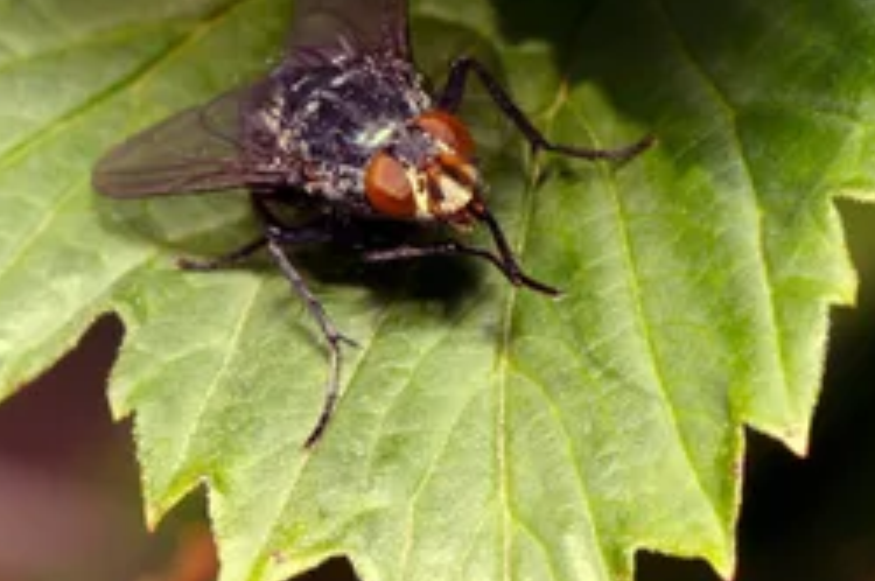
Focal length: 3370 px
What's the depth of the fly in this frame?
9.4 cm.
